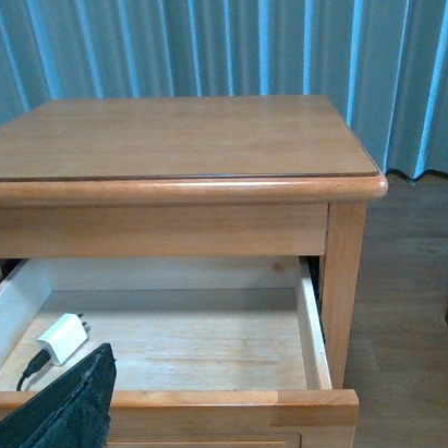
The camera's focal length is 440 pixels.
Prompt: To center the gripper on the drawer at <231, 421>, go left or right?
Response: Left

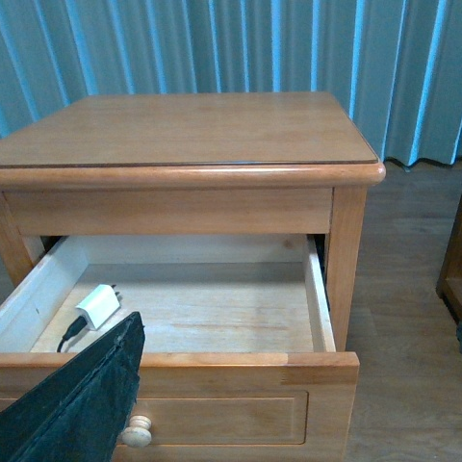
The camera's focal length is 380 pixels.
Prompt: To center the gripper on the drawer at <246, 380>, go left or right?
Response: Left

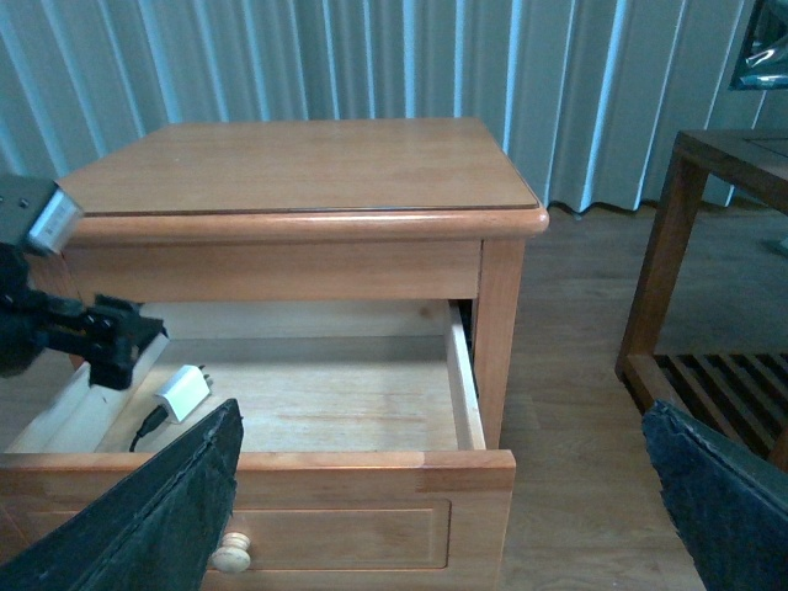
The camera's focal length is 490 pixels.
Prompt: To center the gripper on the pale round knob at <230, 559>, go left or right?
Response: Left

